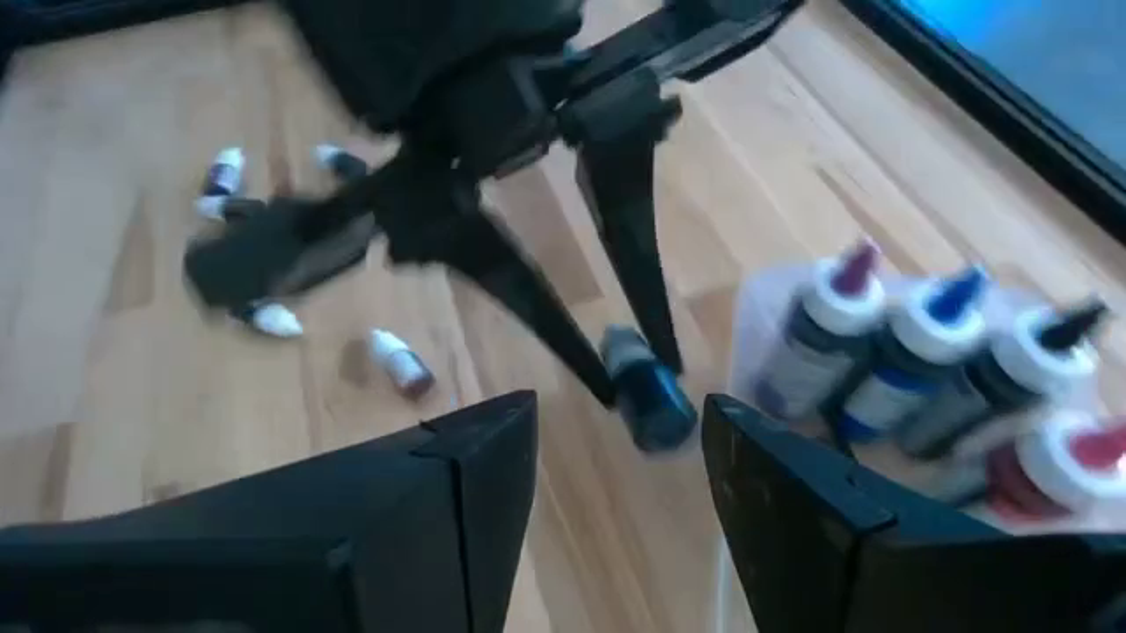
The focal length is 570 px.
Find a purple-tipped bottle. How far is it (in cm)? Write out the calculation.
Pixel: (834, 317)
Edge pixels: (789, 313), (869, 350)
Size in the image = √((869 - 789)² + (350 - 313)²) = 88 px
Physical size ≈ 3.7 cm
Depth = focal length · physical size / size in the image = 570 · 3.7 / 88 = 24.0 cm
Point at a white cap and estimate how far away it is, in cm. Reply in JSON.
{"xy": [1045, 370], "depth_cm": 20.3}
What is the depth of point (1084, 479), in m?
0.186
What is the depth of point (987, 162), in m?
0.397
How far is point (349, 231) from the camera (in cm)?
16.2
